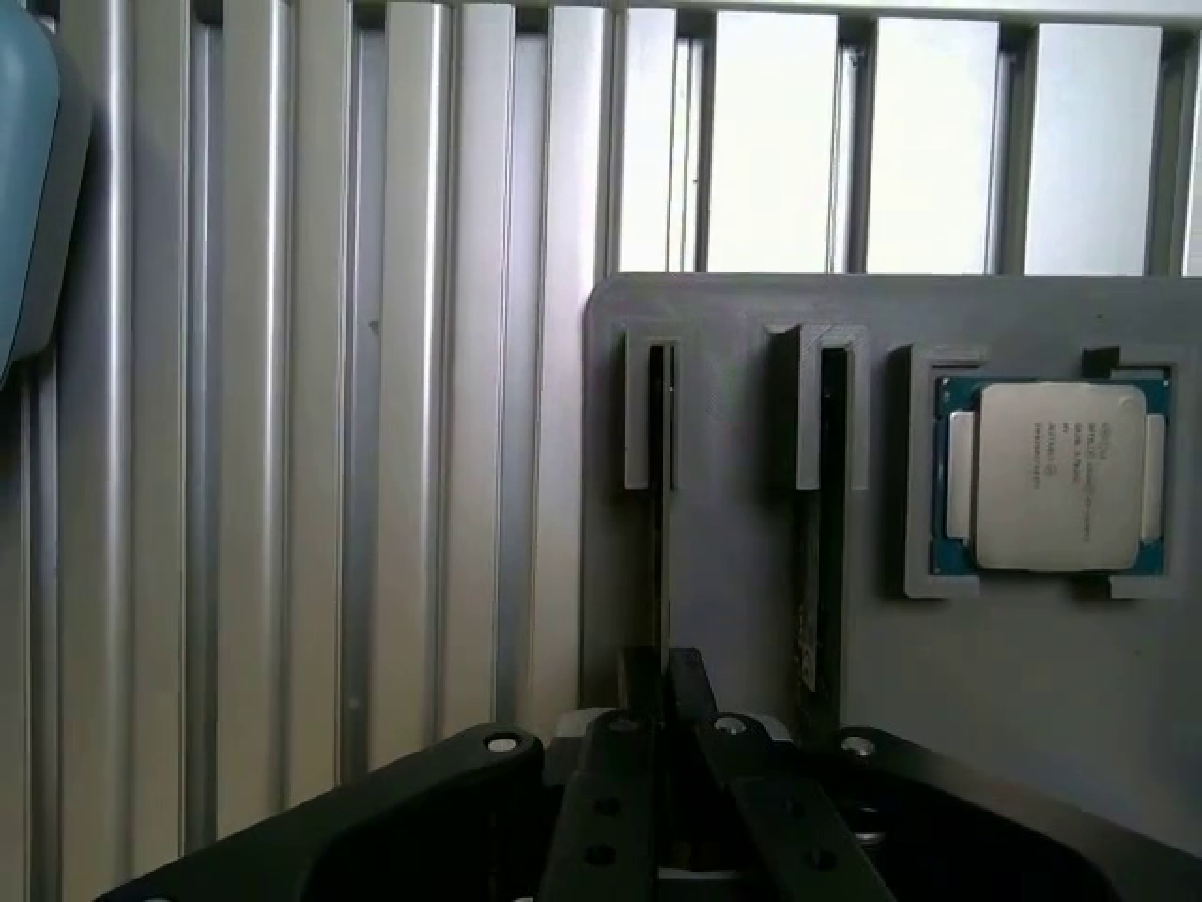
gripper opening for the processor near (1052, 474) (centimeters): 5.1
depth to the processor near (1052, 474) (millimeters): 162
